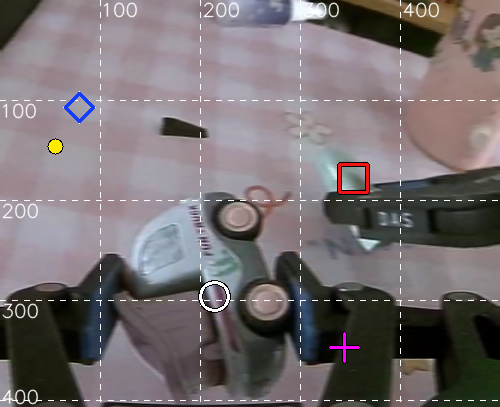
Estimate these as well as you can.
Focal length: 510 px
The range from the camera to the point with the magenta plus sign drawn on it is 3.2 inches.
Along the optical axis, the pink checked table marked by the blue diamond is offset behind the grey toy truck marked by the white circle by 8.0 inches.
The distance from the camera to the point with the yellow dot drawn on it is 11.7 inches.
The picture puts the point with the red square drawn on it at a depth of 12.8 inches.
